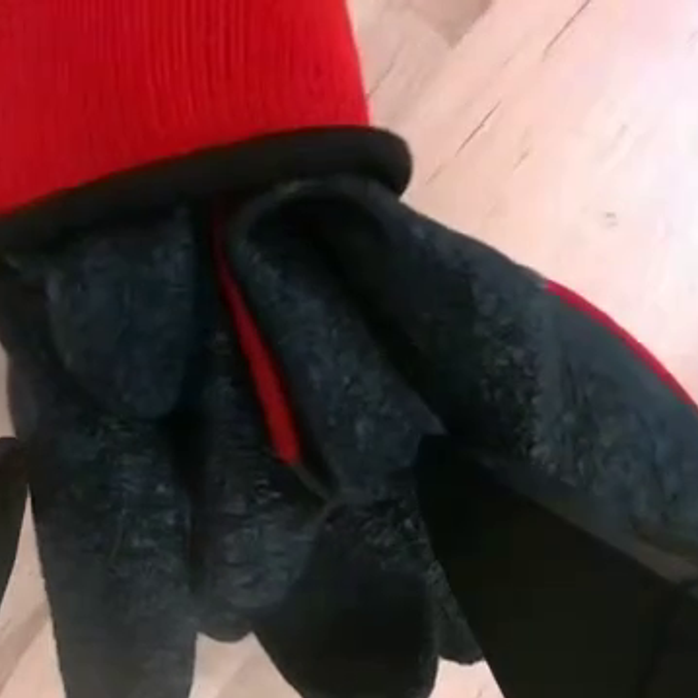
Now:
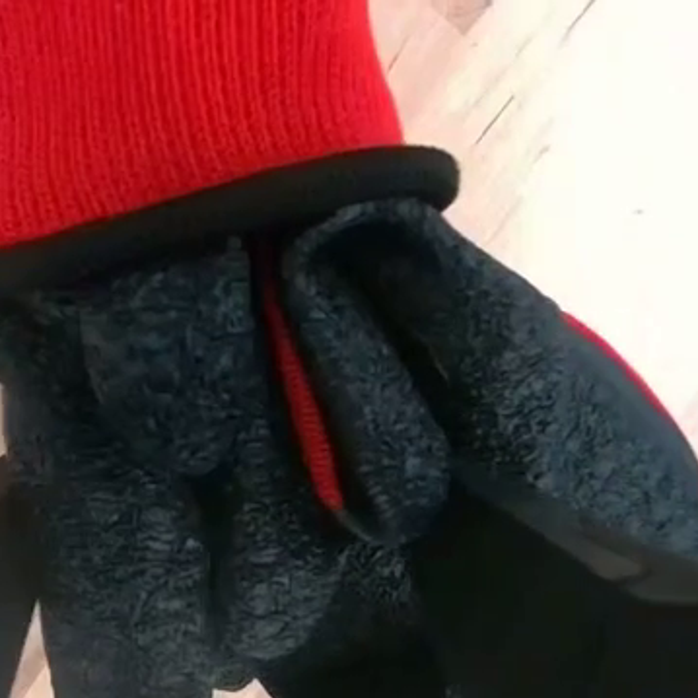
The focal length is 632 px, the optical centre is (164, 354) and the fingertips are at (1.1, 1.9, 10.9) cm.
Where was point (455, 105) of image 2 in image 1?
[440, 113]
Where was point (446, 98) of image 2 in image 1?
[431, 106]
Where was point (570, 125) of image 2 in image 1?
[548, 134]
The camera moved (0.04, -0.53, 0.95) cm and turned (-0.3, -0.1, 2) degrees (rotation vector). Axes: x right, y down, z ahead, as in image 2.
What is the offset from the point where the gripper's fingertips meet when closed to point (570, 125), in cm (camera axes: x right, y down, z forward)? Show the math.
Same point in image 1: (548, 134)
Lens distortion: small
Corrected for the turn = (548, 134) rotated by (0.3, 0.1, -2) degrees = (542, 117)
Parallax in x = 542 - 570 = -28 px
Pixels from centre = 542 - 164 = 378 px
Depth = (focal length · move right - pixels from centre · move ahead) / parallax = (632 · 0.04 - 378 · 0.95) / (-28) = (25.28 - 359.1) / (-28) = -333.82 / (-28) = 11.9 cm
Right of the camera = (x - centre x) · depth / focal length = (570 - 164) · 11.9 / 632 = 7.6 cm
Down from the camera = (y - centre y) · depth / focal length = (125 - 354) · 11.9 / 632 = -4.3 cm
From the fingertips = (right, down, depth) - fingertips = (7.6, -4.3, 11.9) - (1.1, 1.9, 10.9) = (6.5, -6.2, 1.0) cm
Would the fingertips close on that exact spot? no
